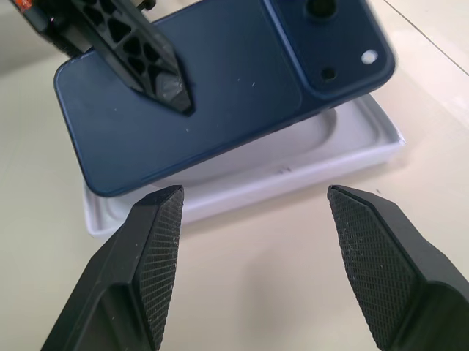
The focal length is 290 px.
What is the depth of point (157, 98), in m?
0.128
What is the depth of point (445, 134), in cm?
18.6
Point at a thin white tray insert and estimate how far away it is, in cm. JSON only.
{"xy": [242, 186], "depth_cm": 16.8}
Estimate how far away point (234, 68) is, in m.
0.126
